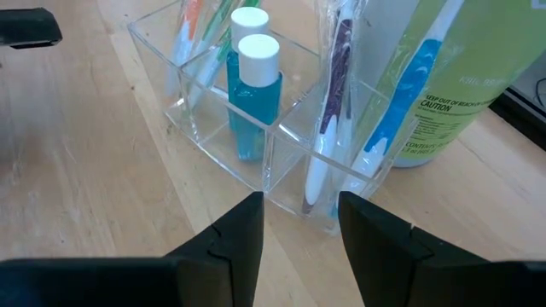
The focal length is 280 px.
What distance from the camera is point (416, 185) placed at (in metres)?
0.218

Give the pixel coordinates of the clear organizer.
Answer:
[257,128]

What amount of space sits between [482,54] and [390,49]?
43 millimetres

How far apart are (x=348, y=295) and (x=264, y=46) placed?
0.514 feet

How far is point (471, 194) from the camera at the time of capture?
218mm

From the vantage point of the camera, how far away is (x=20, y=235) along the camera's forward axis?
176 millimetres

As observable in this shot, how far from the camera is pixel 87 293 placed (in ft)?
0.118

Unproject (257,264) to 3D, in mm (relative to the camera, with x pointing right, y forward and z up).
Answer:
(-5, 90, -36)

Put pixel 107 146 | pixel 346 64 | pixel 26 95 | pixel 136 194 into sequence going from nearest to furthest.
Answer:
1. pixel 346 64
2. pixel 136 194
3. pixel 107 146
4. pixel 26 95

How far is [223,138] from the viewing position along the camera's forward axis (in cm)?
22.7

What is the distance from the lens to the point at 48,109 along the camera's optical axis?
0.233m

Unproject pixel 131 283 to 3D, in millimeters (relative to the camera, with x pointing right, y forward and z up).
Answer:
(-18, 35, -17)

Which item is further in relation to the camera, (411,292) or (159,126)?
(159,126)

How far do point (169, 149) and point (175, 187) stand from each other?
0.115 feet

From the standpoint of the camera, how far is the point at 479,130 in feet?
0.841

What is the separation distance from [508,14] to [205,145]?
0.196m

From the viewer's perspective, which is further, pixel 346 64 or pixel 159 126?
pixel 159 126

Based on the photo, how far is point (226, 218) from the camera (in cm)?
7.9

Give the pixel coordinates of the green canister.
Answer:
(452, 85)
